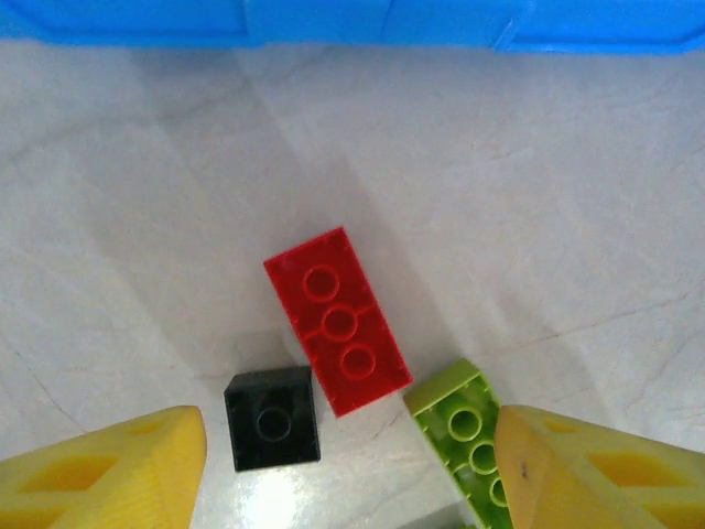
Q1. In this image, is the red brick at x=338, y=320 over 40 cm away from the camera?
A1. No

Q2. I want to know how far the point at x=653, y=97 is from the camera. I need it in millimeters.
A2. Maybe 182 mm.

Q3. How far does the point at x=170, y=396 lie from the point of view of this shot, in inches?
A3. 7.0 in from the camera.

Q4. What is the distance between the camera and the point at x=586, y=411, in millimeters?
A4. Close to 190 mm.

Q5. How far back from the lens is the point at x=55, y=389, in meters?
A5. 0.174 m.

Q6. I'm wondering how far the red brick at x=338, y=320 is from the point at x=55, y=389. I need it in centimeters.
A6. Just about 12.0 cm.

